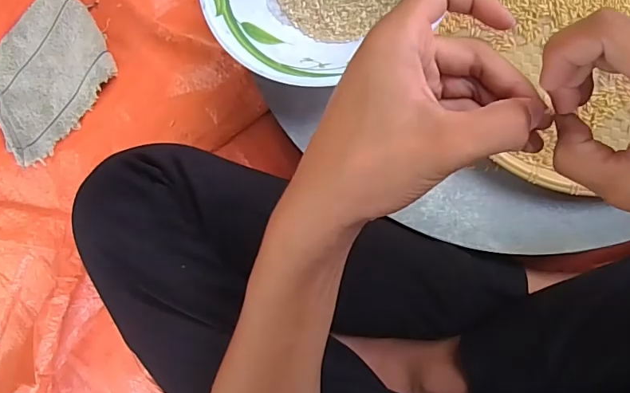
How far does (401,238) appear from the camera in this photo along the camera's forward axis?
0.378 meters

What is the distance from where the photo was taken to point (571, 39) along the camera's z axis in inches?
6.38

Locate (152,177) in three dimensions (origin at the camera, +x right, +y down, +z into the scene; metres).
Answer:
(-0.120, -0.016, 0.346)

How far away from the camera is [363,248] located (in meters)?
0.382

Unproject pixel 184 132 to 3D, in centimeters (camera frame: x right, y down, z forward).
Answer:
(-12.8, -6.3, 46.1)

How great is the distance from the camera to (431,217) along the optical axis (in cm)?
38.9

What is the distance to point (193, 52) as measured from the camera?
1.523ft

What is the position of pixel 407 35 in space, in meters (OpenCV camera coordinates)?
(0.038, -0.071, 0.205)

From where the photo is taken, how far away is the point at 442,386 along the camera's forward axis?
0.353 metres

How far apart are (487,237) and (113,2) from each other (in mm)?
466

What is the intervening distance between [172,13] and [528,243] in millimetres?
407

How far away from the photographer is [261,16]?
15.90 inches

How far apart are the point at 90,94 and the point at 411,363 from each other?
42.5 centimetres

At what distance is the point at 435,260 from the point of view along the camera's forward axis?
37.5cm

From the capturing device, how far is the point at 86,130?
504 mm
